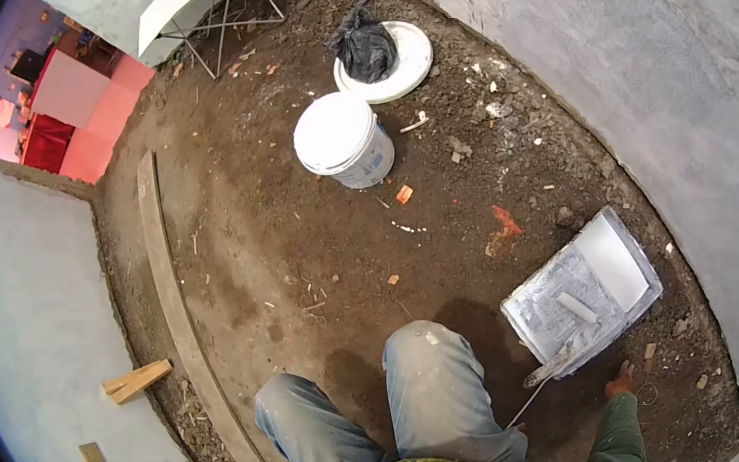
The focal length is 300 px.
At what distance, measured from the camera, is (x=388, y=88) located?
0.760 meters

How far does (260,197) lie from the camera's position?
87.1 centimetres

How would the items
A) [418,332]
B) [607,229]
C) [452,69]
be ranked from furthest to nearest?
[452,69], [607,229], [418,332]

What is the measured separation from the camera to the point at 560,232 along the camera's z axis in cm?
61.4

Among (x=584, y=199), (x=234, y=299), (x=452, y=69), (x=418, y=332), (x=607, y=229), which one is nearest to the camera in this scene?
(x=418, y=332)

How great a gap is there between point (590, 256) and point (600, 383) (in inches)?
14.55

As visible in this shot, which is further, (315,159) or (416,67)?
(416,67)

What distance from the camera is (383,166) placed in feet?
2.322

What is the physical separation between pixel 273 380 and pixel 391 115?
698 millimetres

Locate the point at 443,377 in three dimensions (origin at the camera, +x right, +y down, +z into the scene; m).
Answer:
(0.101, 0.212, 0.382)

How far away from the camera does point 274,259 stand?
0.839 meters

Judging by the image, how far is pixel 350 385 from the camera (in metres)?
0.749

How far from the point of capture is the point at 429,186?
0.721m

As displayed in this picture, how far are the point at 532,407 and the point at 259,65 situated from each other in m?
1.393

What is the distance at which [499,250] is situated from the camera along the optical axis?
2.142 ft

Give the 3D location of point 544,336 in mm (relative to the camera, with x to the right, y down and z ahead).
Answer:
(406, 254, 583)

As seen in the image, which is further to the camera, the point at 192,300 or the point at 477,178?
the point at 192,300

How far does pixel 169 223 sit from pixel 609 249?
1.456 metres

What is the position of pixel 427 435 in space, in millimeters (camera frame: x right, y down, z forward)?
(78, 311, 367)

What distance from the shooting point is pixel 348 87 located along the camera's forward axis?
0.800 meters

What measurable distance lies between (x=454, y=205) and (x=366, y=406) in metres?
0.602

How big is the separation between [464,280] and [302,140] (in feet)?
1.599
